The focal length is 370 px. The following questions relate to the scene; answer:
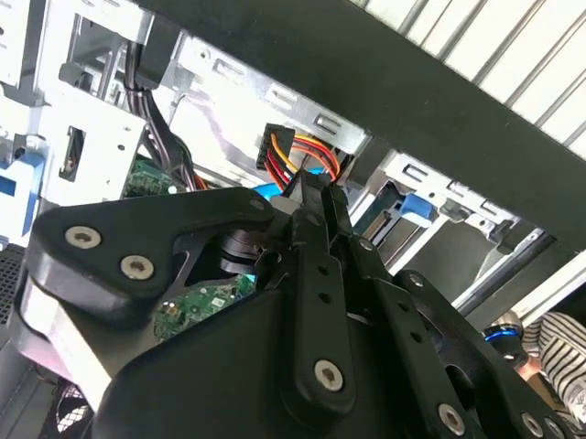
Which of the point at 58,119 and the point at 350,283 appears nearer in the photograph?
the point at 350,283

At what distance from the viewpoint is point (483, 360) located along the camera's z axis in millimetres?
94

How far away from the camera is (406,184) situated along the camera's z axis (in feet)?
0.55

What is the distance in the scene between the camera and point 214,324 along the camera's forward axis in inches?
2.79

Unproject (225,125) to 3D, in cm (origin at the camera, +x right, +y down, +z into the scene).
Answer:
(-5.8, -8.2, 32.3)

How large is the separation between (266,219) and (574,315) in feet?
2.79

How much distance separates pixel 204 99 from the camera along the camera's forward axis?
0.31 meters

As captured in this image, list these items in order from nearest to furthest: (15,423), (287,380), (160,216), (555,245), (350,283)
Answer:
(287,380) → (160,216) → (350,283) → (555,245) → (15,423)

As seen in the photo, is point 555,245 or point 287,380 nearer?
point 287,380

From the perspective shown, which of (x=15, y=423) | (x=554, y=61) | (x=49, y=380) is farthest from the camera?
(x=49, y=380)

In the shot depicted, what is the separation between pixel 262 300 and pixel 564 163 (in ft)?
0.50

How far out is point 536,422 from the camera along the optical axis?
0.08 metres

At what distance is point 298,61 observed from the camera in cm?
13.2

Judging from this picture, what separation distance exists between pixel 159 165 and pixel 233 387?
0.674 feet

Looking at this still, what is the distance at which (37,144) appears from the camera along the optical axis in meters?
0.16

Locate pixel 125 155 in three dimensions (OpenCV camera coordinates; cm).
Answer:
(-7.4, -2.8, 16.1)

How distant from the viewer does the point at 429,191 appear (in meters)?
0.18

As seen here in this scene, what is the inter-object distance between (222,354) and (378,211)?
150mm

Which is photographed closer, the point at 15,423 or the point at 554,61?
the point at 554,61

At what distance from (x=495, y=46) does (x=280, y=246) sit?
0.29 metres

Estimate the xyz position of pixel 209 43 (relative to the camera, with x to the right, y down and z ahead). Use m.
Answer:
(-0.029, -0.062, 0.128)

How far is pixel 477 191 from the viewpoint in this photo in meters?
0.16

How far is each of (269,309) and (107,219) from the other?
0.04 m
